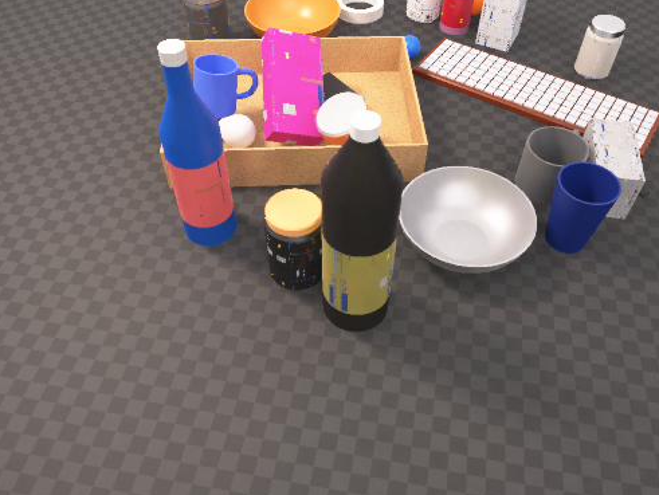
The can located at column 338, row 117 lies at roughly 96.1 centimetres from the camera.
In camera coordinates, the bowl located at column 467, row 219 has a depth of 93.2 centimetres.
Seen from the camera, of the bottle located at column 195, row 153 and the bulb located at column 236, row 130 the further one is the bulb.
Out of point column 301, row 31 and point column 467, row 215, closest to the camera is point column 467, row 215.
